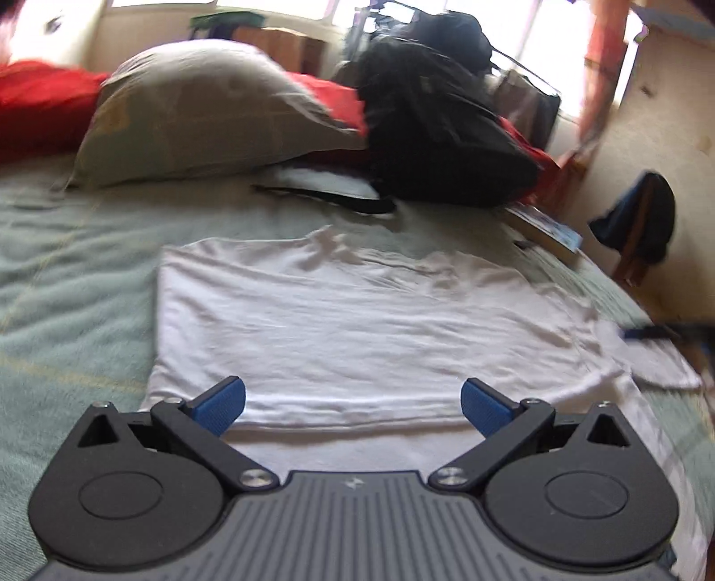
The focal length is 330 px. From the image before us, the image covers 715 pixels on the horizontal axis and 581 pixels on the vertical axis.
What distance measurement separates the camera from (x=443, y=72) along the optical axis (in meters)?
0.509

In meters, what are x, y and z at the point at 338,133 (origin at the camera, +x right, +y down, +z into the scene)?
(-0.024, -0.260, 0.471)

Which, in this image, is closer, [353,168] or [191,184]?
[191,184]

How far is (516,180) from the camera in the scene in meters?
0.549

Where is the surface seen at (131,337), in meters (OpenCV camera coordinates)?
(-0.137, 0.022, 0.172)

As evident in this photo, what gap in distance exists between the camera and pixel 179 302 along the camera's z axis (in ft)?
0.692

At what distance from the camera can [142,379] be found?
0.502 ft

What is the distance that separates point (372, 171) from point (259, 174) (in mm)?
214

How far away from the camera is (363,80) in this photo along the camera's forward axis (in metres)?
0.536

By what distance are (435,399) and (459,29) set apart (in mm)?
1789

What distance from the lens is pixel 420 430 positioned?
0.179 m

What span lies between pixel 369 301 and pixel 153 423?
207 mm

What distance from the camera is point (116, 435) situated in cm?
6.6

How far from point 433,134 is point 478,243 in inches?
7.05

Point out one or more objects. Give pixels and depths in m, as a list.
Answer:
- green bedspread (67, 291): 0.179 m

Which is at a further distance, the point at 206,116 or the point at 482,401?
the point at 206,116

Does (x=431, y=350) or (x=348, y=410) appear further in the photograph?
(x=431, y=350)

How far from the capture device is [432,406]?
19.6 cm
